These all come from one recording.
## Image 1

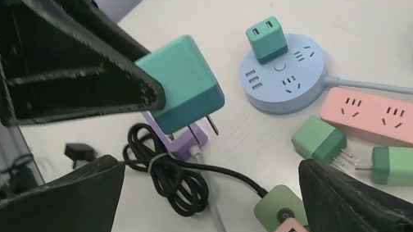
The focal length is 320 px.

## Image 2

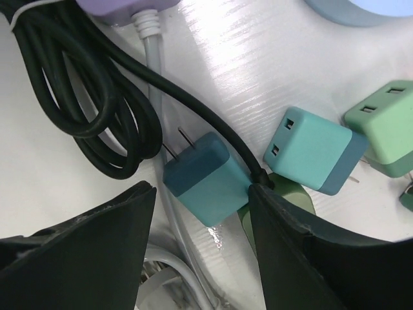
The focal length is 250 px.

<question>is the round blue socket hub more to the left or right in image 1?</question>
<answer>Right.</answer>
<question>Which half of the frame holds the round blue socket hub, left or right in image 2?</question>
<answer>Right.</answer>
